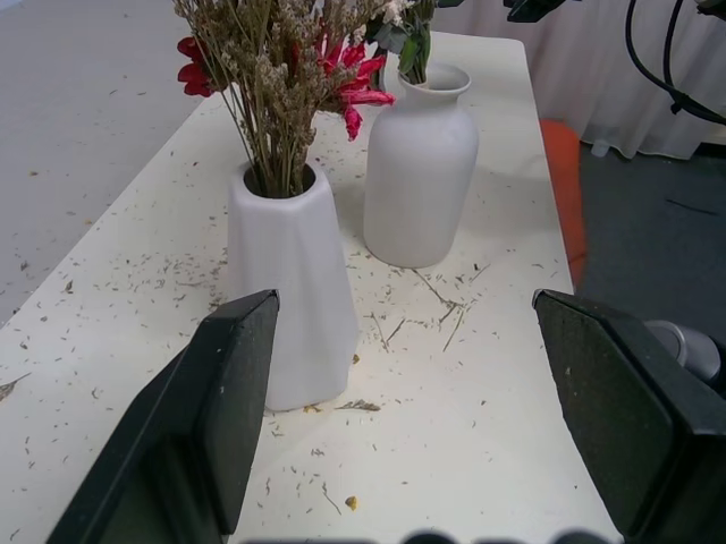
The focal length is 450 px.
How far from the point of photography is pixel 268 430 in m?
0.256

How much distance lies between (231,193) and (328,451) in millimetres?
152

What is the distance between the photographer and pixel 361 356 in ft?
0.962

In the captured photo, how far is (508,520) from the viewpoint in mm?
230

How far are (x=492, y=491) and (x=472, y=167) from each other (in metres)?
0.201

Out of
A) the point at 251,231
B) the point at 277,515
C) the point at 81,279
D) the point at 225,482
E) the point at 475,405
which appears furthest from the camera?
the point at 81,279

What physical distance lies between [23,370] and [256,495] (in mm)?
167

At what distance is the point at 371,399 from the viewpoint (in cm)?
27.2

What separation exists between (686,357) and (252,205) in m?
0.344

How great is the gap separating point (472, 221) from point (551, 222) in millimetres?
72

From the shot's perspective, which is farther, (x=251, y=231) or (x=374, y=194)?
(x=374, y=194)

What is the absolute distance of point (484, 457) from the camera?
25.2cm

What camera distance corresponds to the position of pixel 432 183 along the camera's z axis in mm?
290

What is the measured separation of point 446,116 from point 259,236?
154 millimetres

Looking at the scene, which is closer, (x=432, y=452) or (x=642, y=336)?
(x=642, y=336)

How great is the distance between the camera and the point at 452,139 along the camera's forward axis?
0.278 meters

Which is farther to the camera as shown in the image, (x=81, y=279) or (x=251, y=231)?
(x=81, y=279)

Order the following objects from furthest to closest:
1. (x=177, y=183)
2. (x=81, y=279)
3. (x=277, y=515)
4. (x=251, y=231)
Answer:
(x=177, y=183) → (x=81, y=279) → (x=277, y=515) → (x=251, y=231)

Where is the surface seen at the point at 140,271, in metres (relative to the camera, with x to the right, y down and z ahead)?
(-0.164, -0.002, 0.330)

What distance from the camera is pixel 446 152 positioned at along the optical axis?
279mm

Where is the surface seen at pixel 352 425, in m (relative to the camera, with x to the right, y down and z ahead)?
(-0.006, 0.089, 0.261)

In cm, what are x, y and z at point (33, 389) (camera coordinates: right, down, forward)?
(-19.5, 6.9, 26.3)

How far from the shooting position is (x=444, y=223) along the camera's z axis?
12.60 inches
